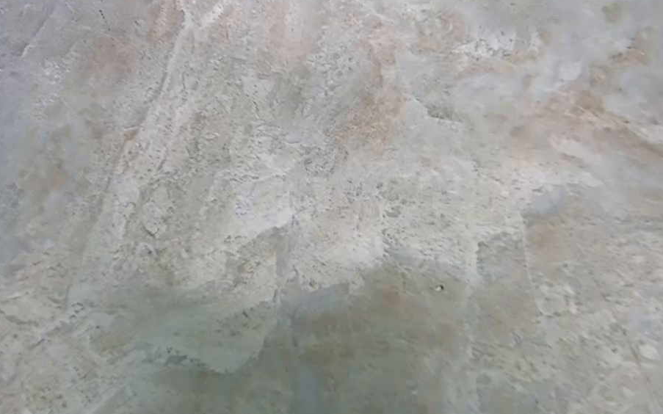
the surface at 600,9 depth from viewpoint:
24.4 cm
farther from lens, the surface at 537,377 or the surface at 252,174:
the surface at 252,174
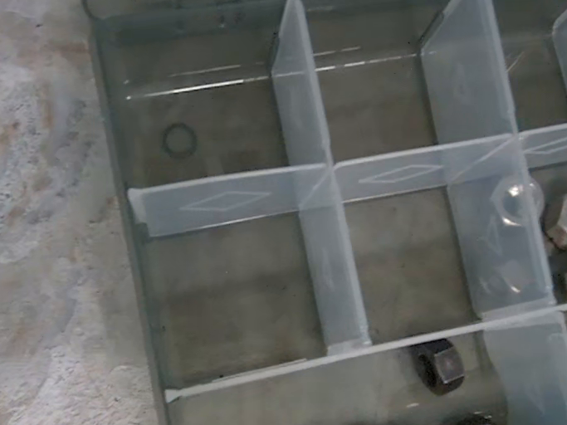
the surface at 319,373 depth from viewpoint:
24.4 cm
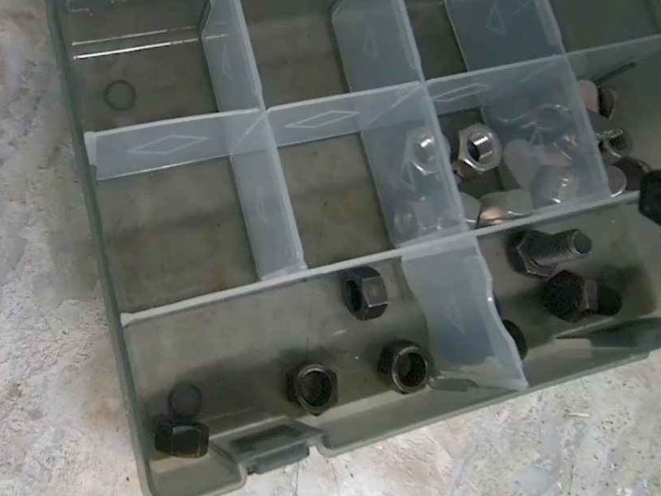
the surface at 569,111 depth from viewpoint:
28.3 cm
